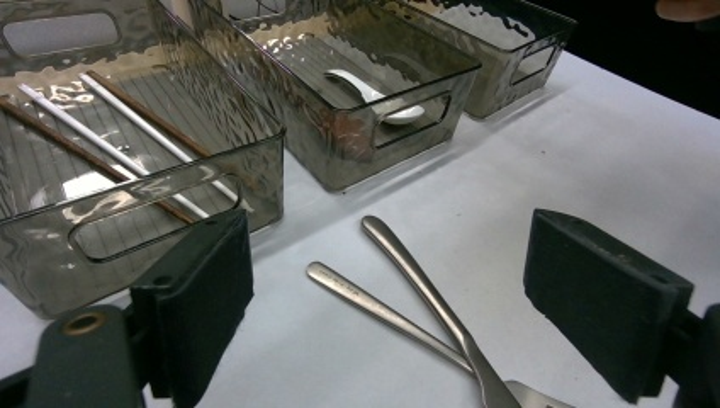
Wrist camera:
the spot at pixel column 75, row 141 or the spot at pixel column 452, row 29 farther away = spot at pixel column 452, row 29
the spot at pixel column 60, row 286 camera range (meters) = 0.184
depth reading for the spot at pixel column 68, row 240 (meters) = 0.172
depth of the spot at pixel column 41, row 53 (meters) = 0.327
